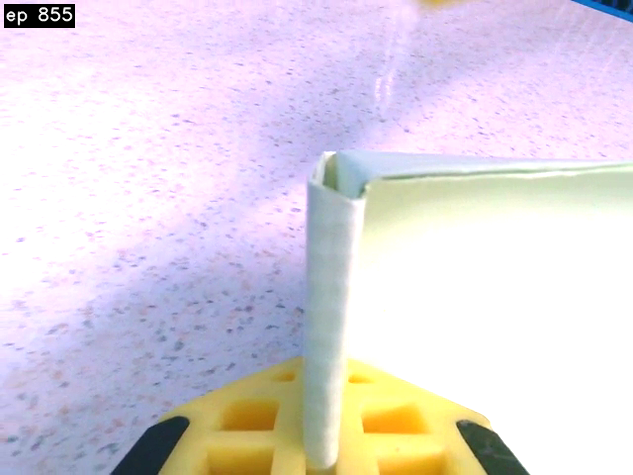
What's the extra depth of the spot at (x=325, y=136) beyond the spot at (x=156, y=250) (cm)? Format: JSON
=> {"result_cm": 6.7}
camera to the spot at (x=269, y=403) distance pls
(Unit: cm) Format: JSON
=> {"result_cm": 7.0}
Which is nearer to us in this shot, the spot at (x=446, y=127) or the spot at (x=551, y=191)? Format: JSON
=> {"result": "spot at (x=551, y=191)"}
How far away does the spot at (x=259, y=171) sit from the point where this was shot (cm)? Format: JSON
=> {"result_cm": 20.8}
